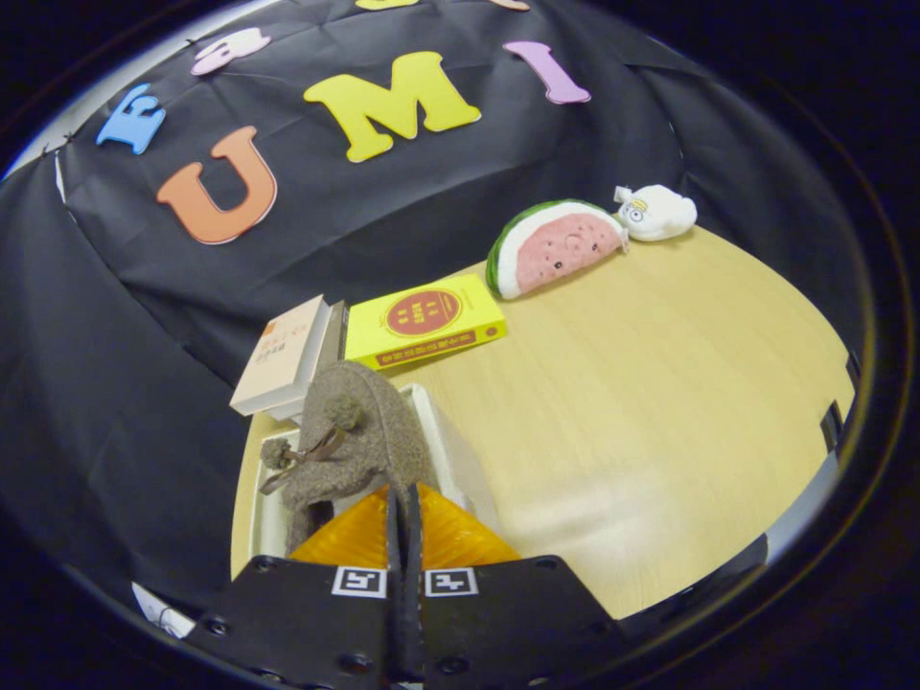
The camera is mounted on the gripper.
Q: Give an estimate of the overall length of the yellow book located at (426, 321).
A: close to 26.7 centimeters
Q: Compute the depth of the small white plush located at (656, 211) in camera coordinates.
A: The small white plush located at (656, 211) sits about 42.4 centimeters away.
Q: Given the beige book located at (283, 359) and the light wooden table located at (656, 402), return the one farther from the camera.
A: The beige book is further.
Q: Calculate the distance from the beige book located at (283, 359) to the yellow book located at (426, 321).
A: That's roughly 26.2 centimeters.
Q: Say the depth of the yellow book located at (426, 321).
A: Looks like 51.2 centimeters.
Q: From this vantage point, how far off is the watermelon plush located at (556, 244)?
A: Somewhere near 47.3 centimeters.
